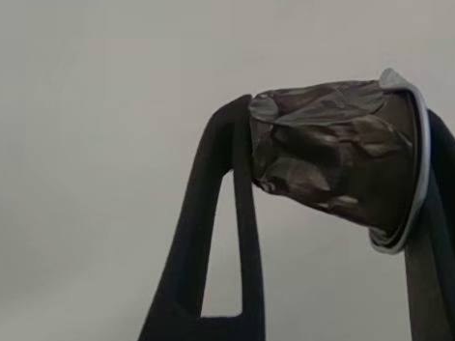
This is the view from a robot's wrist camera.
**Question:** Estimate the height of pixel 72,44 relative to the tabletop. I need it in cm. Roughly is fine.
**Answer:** 0 cm

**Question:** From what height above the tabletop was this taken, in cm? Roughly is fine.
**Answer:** 28 cm

